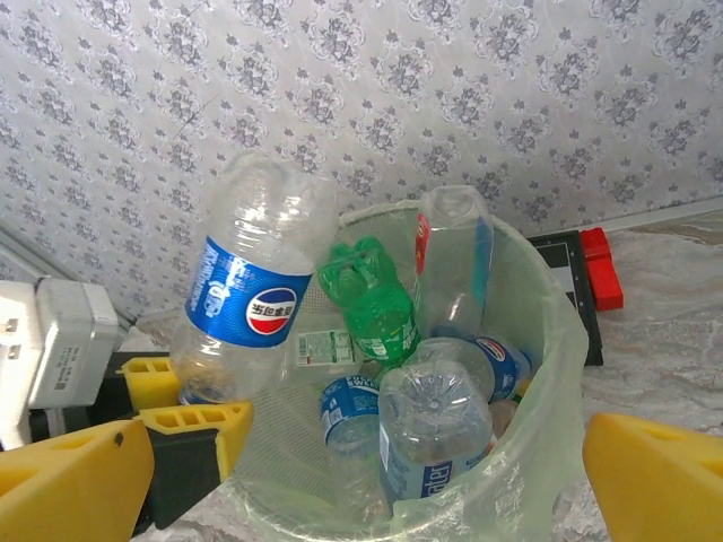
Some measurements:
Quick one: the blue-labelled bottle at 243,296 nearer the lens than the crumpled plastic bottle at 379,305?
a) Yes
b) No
a) Yes
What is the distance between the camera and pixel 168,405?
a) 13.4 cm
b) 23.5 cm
b) 23.5 cm
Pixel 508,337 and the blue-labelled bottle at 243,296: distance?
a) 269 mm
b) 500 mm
a) 269 mm
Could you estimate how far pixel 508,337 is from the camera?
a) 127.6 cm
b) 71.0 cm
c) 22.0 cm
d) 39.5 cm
d) 39.5 cm
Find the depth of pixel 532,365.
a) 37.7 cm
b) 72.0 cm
a) 37.7 cm
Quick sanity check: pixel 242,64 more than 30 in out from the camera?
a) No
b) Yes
a) No
